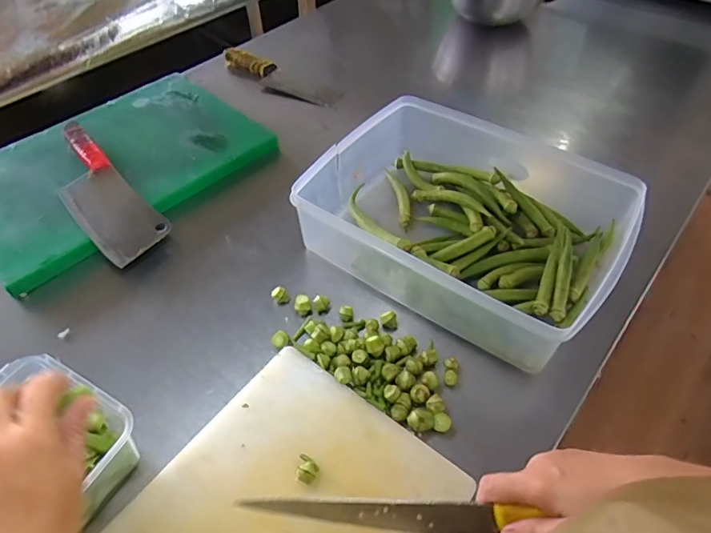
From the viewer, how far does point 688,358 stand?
157.1 cm

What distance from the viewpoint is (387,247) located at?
0.533m

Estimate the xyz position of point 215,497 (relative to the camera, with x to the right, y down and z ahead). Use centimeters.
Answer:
(-13.0, 21.4, 44.7)

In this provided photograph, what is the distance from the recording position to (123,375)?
55.0cm

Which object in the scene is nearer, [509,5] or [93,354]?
[93,354]

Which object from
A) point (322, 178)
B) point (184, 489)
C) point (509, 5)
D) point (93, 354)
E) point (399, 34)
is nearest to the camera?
point (184, 489)

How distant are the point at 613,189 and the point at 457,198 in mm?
199

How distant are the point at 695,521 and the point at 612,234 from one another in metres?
0.487

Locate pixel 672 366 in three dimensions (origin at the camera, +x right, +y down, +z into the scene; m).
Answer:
(1.016, 0.320, 1.544)

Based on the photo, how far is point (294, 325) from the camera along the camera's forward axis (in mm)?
591

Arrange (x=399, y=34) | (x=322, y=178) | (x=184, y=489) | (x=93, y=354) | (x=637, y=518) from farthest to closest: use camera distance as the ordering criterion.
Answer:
(x=399, y=34) → (x=322, y=178) → (x=93, y=354) → (x=184, y=489) → (x=637, y=518)

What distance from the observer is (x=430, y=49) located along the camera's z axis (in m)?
1.270

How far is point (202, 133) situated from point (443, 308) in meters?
0.521

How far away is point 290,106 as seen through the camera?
0.921 m

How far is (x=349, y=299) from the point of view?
0.618m

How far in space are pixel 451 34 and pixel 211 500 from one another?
3.794ft

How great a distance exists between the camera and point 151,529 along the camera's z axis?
43.1 centimetres

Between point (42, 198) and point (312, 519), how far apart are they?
23.52 inches

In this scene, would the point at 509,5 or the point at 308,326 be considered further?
the point at 509,5

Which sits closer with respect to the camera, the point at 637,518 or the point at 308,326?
the point at 637,518

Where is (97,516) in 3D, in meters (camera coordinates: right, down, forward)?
(-0.248, 0.240, 0.461)

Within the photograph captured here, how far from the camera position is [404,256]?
524 mm

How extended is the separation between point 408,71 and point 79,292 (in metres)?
1.060
